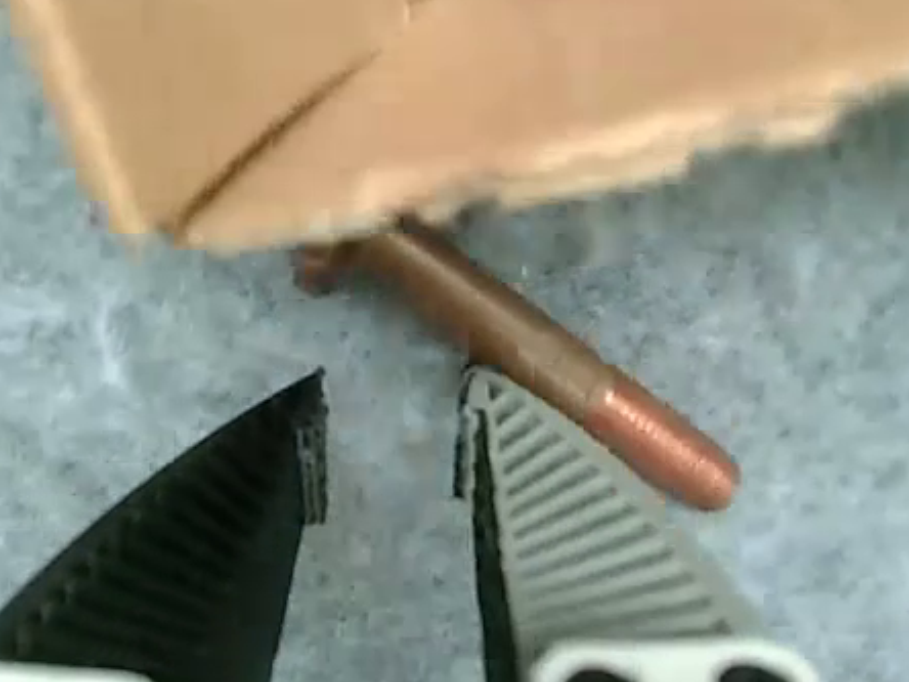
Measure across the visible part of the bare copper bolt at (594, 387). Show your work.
True span ≈ 6.2 cm
Opposite edges: (348, 242), (737, 472)
Span in pixels = √((737 - 348)² + (472 - 242)²) = 452 px
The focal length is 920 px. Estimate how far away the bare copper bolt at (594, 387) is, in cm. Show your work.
Distance from the camera = focal length · true span / span in pixels = 920 · 6.2 / 452 = 12.6 cm
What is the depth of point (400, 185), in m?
0.07
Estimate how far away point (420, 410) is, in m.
0.13
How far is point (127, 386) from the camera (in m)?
0.13
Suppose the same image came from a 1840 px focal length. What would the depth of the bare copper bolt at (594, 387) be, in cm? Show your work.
Distance from the camera = focal length · true span / span in pixels = 1840 · 6.2 / 452 = 25.2 cm
